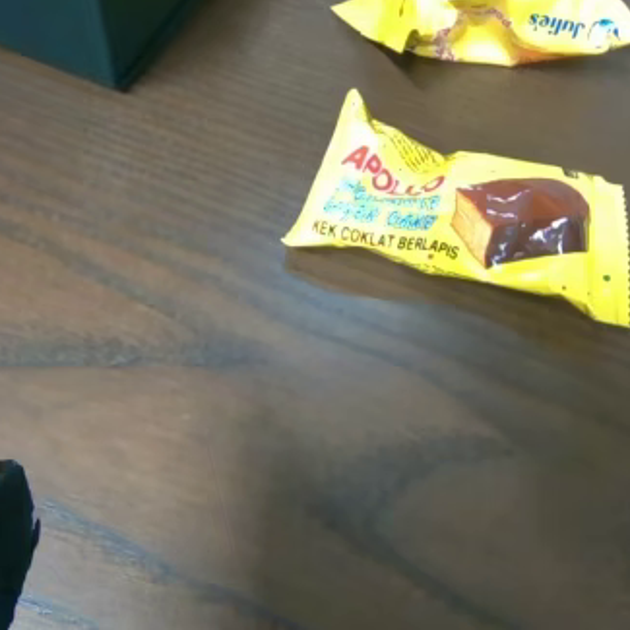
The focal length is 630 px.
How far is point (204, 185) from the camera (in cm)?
21.6
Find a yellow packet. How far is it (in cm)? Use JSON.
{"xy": [501, 221], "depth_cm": 19.5}
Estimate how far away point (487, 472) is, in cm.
18.3
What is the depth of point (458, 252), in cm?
19.7
